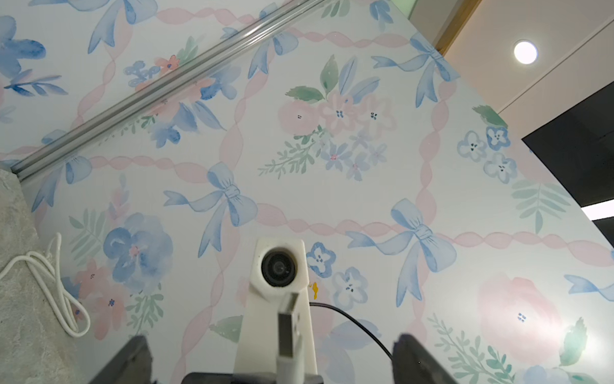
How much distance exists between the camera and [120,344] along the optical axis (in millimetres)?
648

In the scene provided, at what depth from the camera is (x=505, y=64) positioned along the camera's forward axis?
186.3 cm

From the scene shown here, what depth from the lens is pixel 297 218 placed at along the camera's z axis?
0.698 metres

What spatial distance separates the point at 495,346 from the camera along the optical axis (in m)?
0.657

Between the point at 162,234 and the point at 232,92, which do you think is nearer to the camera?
the point at 162,234

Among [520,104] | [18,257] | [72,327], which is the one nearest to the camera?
[18,257]

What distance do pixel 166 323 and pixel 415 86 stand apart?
26.97 inches

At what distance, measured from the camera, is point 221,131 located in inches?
28.91

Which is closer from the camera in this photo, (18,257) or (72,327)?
(18,257)

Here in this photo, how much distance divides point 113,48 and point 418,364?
2.315 ft

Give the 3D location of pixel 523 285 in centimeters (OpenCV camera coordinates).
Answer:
(38.4, 15.2, 67.7)

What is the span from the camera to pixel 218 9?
0.668 metres

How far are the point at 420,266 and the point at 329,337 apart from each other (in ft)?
0.688

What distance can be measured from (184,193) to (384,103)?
18.45 inches

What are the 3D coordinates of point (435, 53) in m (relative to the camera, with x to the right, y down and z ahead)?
(0.285, -0.295, 0.775)

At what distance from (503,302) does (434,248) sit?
139 mm

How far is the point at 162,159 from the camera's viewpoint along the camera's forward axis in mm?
720

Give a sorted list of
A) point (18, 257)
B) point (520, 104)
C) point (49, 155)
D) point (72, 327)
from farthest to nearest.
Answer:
point (520, 104) > point (49, 155) > point (72, 327) > point (18, 257)

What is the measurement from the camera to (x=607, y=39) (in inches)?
57.39

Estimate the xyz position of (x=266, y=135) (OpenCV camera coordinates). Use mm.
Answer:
(-93, -117, 733)

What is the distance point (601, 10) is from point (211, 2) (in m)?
1.588

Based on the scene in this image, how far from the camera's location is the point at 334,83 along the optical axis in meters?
0.759
